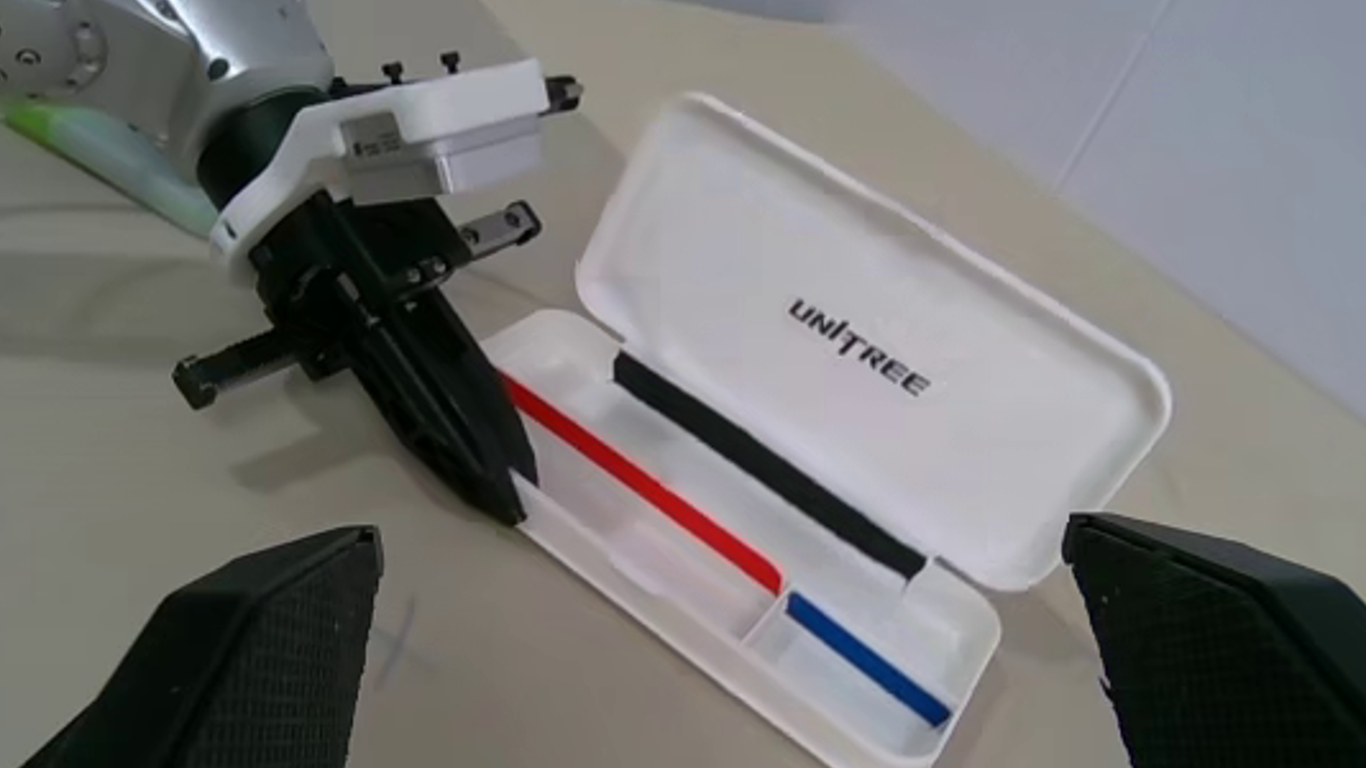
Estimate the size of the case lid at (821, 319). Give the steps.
Real span ≈ 18.2 cm
Opposite edges: (617, 188), (1103, 500)
Span in pixels = √((1103 − 617)² + (500 − 188)²) = 578 px
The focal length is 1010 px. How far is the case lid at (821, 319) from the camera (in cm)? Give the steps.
Depth = focal length × real span / span in pixels = 1010 × 18.2 / 578 = 31.8 cm
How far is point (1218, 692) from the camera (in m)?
0.08
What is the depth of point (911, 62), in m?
0.83
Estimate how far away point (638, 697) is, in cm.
27.1
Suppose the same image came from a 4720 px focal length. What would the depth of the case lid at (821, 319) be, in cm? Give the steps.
Depth = focal length × real span / span in pixels = 4720 × 18.2 / 578 = 148.6 cm
